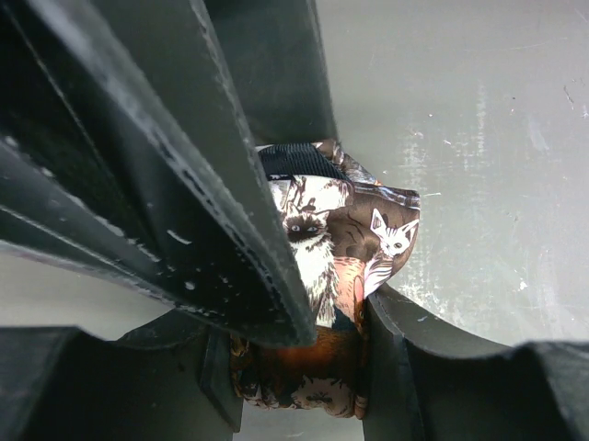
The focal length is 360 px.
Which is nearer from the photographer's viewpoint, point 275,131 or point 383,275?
point 383,275

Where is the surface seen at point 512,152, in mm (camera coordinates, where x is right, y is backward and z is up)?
(93, -156, 30)

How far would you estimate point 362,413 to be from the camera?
0.101 meters

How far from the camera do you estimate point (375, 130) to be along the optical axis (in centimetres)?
15.8

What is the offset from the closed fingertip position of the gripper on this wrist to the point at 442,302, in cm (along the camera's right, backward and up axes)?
(6.0, -0.3, -1.6)

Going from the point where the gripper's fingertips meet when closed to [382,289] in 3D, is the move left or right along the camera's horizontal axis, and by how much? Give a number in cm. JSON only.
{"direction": "right", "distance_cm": 2.4}

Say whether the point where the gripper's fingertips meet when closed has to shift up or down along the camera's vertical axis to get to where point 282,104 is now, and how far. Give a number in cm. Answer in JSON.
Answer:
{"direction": "up", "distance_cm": 6.5}

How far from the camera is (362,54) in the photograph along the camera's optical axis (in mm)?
161

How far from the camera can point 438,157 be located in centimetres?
15.6

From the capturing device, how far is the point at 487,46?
15.9 centimetres

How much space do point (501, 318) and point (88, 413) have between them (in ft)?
0.511

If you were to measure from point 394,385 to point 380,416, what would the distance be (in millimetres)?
21

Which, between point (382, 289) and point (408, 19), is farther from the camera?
point (408, 19)

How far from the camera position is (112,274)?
0.061 m

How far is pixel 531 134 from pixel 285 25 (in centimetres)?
11.5

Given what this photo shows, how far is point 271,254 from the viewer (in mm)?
61

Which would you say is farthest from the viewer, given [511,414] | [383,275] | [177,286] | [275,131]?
[275,131]

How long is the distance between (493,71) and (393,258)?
11.1cm

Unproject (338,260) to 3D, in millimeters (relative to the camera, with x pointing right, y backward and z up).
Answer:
(11, -101, -11)

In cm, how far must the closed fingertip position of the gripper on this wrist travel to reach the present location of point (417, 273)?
5.0

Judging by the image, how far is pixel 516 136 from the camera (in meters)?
0.156

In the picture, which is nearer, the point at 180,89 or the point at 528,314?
the point at 180,89

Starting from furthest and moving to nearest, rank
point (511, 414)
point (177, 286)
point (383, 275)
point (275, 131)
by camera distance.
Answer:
point (275, 131)
point (383, 275)
point (177, 286)
point (511, 414)

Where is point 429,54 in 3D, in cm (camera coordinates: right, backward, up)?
(5.8, -16.0, 7.5)

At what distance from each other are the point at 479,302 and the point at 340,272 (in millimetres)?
85

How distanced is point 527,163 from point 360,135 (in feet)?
0.242

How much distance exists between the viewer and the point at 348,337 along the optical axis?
10.0 cm
